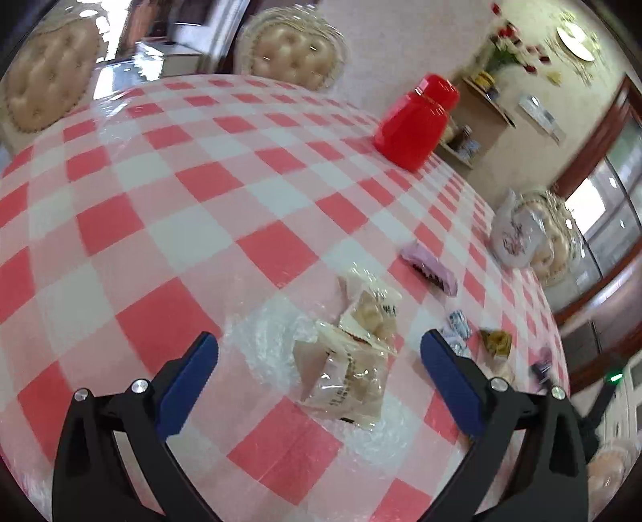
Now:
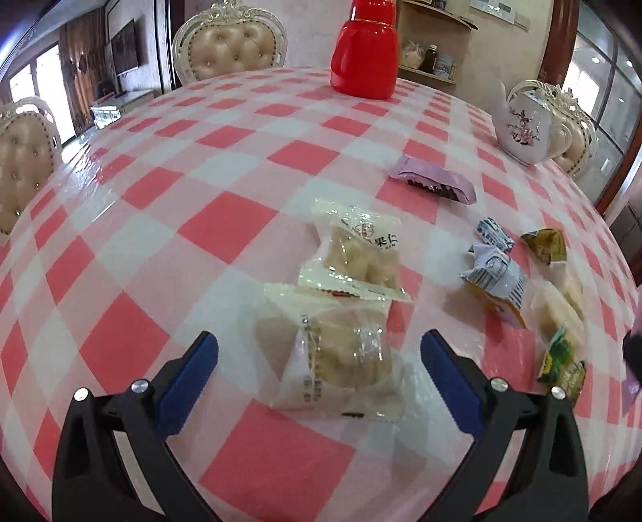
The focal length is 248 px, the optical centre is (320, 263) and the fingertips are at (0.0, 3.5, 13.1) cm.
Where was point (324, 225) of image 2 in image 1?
[356, 286]
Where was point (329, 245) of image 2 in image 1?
[358, 303]
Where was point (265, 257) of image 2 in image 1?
[306, 293]
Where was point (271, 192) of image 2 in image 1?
[315, 237]
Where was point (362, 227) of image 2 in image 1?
[377, 294]
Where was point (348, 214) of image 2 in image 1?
[372, 282]
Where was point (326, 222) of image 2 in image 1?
[358, 284]
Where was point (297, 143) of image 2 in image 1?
[338, 196]
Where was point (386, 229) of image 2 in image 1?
[392, 300]
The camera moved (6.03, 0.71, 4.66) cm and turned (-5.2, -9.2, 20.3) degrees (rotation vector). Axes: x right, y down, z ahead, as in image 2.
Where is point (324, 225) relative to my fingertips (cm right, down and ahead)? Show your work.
Match in image 1: (356, 286)
Lens distortion: small
Without the rotation = (356, 286) rotated by (5.2, 9.2, -20.3) degrees = (399, 243)
Shift in x = 399 - 324 = 75 px
Pixels from centre = 399 - 320 = 79 px
Depth = (focal length × move right - pixels from centre × move ahead) / shift = (248 × 6.03 - 79 × 4.66) / 75 = (1495.44 - 368.14) / 75 = 1127.3 / 75 = 15.0 cm
Right of the camera = (x - centre x) × depth / focal length = (324 - 320) × 15.0 / 248 = 0.2 cm
Down from the camera = (y - centre y) × depth / focal length = (225 - 263) × 15.0 / 248 = -2.3 cm
Offset = (right, down, depth) - fingertips = (0.2, -2.3, 15.0) - (0.0, 3.5, 13.1) = (0.2, -5.8, 1.9) cm
Between the fingers? no
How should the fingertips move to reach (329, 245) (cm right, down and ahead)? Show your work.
Match in image 1: (358, 303)
Lens distortion: small
Without the rotation = (358, 303) rotated by (5.2, 9.2, -20.3) degrees = (407, 258)
Shift in x = 407 - 329 = 78 px
Pixels from centre = 407 - 320 = 87 px
Depth = (focal length × move right - pixels from centre × move ahead) / shift = (248 × 6.03 - 87 × 4.66) / 78 = (1495.44 - 405.42) / 78 = 1090.02 / 78 = 14.0 cm
Right of the camera = (x - centre x) × depth / focal length = (329 - 320) × 14.0 / 248 = 0.5 cm
Down from the camera = (y - centre y) × depth / focal length = (245 - 263) × 14.0 / 248 = -1.0 cm
Offset = (right, down, depth) - fingertips = (0.5, -1.0, 14.0) - (0.0, 3.5, 13.1) = (0.5, -4.5, 0.9) cm
Between the fingers? no
